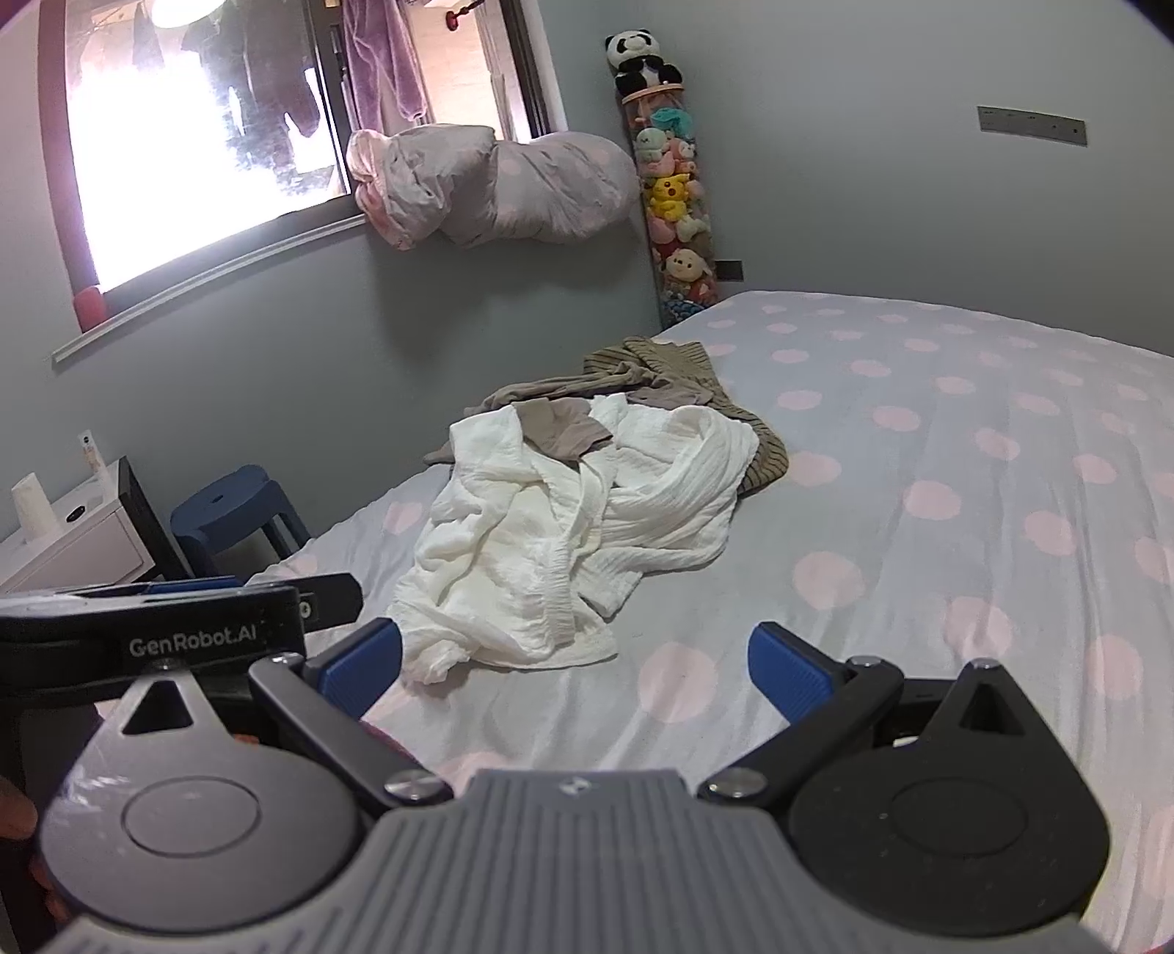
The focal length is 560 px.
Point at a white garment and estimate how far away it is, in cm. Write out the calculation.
Location: (527, 548)
Opposite edges: (415, 550), (731, 514)
Span in pixels = sqrt((731 - 415)^2 + (550 - 514)^2) = 318 px
Physical span: about 31.2 cm
Depth = focal length * physical span / span in pixels = 560 * 31.2 / 318 = 54.9 cm
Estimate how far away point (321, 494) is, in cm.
145.1
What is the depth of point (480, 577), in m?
0.52
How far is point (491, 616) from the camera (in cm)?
47.6
